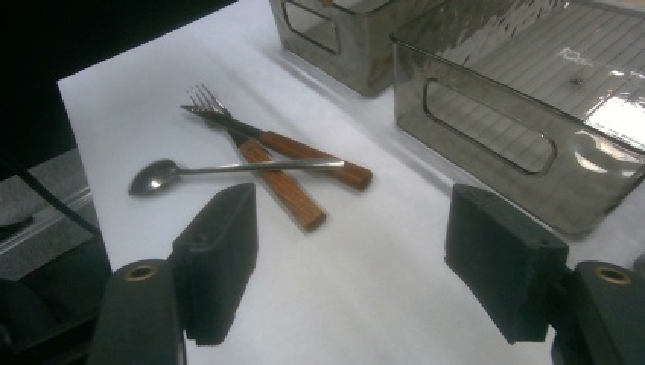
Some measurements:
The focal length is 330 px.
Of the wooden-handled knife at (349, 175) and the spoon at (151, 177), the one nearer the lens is the wooden-handled knife.
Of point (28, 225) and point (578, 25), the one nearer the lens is point (578, 25).
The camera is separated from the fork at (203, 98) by 34 cm.
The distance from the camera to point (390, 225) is 22 cm.
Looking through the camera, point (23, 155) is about 114 cm away.
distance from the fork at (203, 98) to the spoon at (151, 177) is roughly 11 cm
